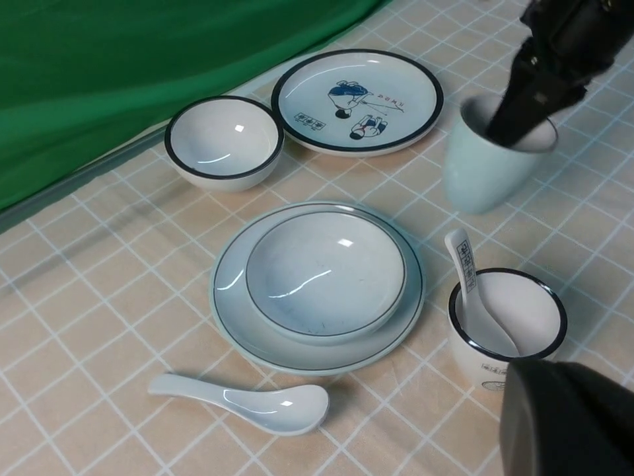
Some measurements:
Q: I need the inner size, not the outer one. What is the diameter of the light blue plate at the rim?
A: 16.2 cm
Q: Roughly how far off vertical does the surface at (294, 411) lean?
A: 61°
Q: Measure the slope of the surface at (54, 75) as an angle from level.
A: 88°
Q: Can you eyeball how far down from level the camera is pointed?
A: 48°
